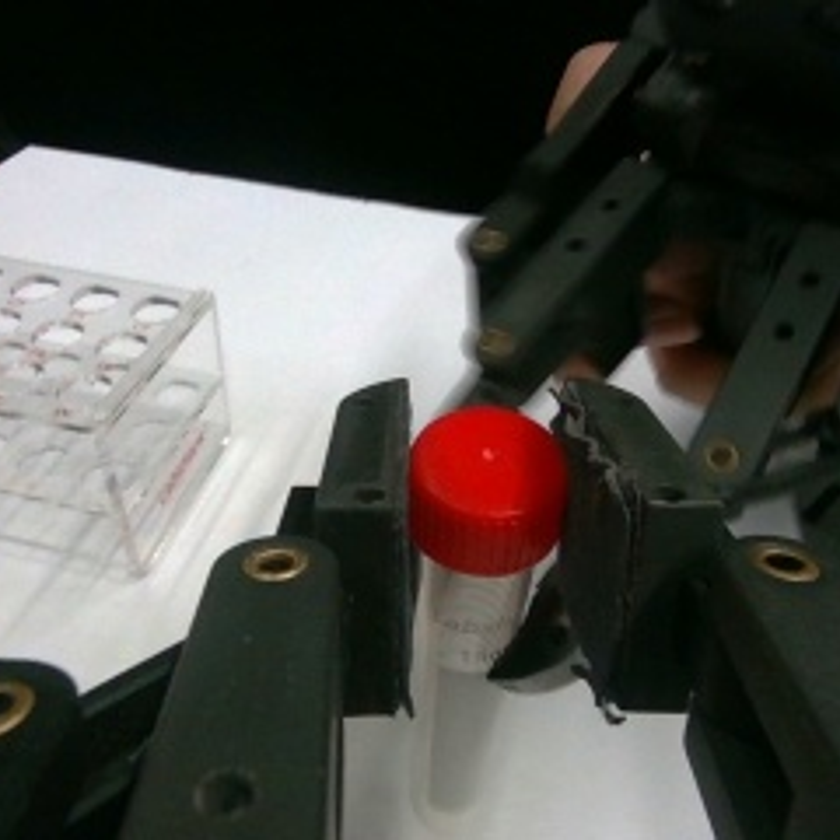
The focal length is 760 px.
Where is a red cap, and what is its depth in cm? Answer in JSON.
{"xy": [488, 470], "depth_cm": 8.7}
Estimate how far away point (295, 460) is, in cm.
31.7
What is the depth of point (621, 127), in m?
0.152
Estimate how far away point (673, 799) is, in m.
0.220
